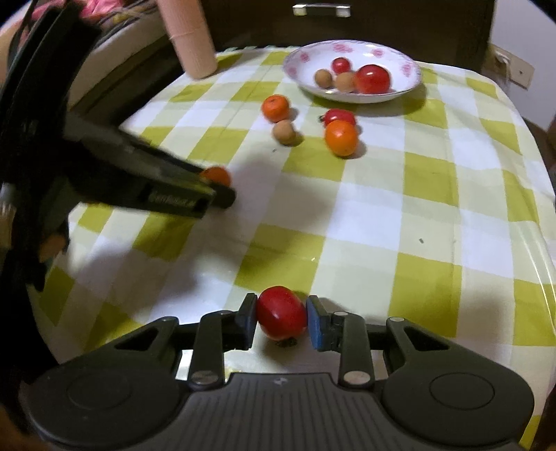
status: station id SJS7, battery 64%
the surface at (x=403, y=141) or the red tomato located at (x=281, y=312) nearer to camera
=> red tomato located at (x=281, y=312)
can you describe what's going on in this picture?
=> a black gripper is closed around a small round red item over a table with a yellow and white checked cloth, with another robot arm on the left and a plate of round items at the back.
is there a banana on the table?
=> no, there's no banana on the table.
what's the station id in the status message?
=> the station id is SJS7.
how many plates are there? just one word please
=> one
